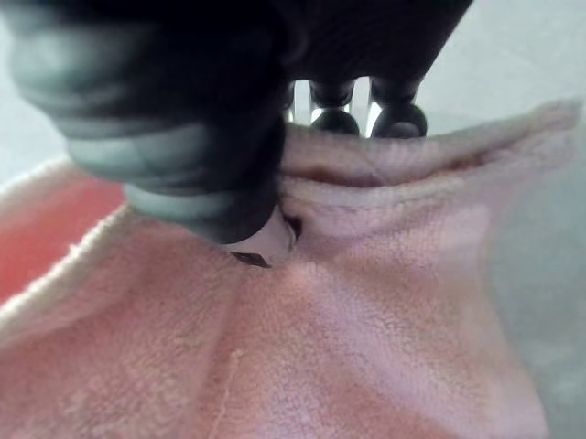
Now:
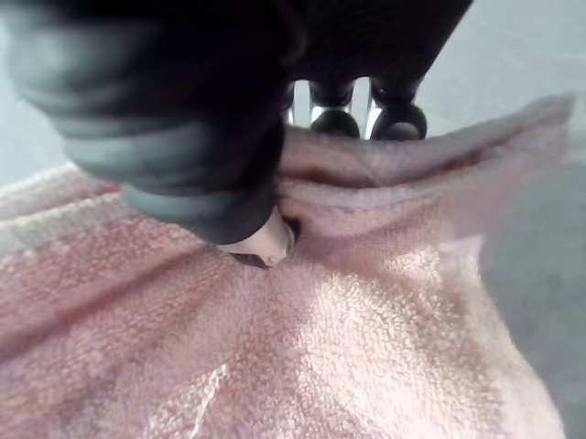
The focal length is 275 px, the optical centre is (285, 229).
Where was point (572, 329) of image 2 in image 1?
out of view
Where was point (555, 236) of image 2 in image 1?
out of view
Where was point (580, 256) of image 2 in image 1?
out of view
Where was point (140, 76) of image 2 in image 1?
on the gripper
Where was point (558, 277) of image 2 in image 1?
out of view
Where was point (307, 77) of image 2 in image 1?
on the gripper
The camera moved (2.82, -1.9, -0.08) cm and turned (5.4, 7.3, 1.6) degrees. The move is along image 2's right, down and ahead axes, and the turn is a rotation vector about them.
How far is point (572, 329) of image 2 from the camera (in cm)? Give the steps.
Match in image 1: out of view, so can't triangulate
Estimated depth ≈ 19.1 cm
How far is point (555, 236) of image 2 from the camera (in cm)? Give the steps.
Match in image 1: out of view, so can't triangulate
Estimated depth ≈ 20.6 cm
